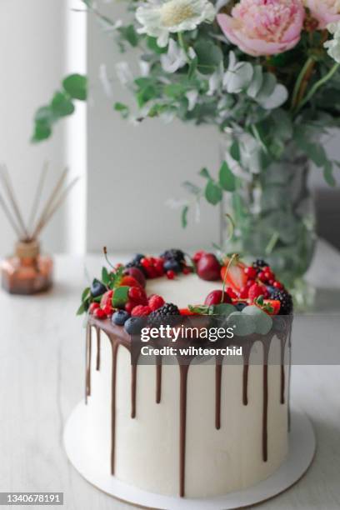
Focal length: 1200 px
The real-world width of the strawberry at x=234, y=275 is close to 3 centimeters.
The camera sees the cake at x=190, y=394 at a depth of 91 centimeters.
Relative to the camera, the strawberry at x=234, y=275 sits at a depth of 102 centimeters.
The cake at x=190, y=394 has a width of 16 centimeters.
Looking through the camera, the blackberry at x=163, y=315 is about 91 centimeters away.
